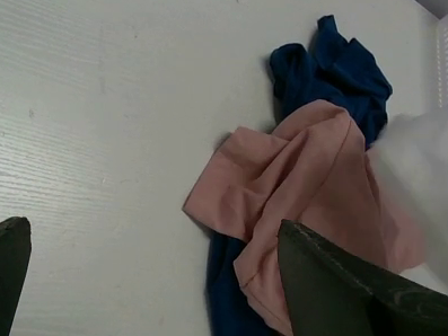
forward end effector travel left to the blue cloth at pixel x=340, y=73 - 11.8 inches
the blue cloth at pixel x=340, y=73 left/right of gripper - right
